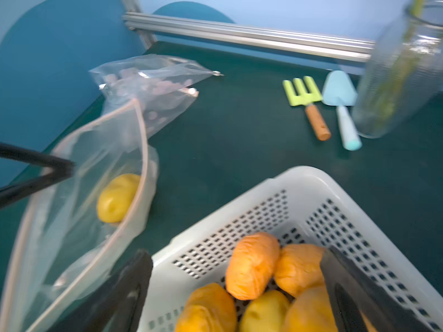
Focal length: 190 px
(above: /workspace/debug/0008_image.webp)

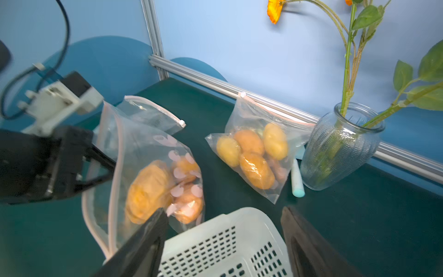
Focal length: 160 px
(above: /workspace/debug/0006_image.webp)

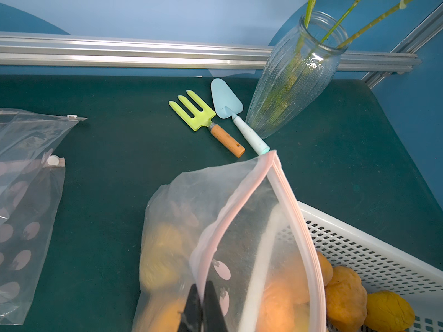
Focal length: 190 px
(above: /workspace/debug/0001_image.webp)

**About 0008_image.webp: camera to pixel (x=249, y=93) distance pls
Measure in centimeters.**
Maybe 46.7 cm.

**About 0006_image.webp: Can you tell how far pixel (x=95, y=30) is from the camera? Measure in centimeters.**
Depth: 51.1 cm.

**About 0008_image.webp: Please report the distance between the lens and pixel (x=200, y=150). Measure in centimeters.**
Estimated at 41.2 cm.

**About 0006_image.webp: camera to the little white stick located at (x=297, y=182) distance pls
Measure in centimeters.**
Maybe 37.0 cm.

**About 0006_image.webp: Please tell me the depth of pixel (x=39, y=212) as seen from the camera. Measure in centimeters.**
Its depth is about 33.1 cm.

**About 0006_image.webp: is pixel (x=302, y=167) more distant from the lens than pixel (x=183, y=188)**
yep

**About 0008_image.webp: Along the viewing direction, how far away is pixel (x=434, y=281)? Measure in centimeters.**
23.8 cm, roughly.

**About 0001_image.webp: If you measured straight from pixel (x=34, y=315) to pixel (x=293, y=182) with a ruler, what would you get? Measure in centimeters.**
Best guess: 46.0 cm.

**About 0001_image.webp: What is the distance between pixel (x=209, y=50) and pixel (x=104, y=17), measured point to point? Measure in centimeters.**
About 18.7 cm.

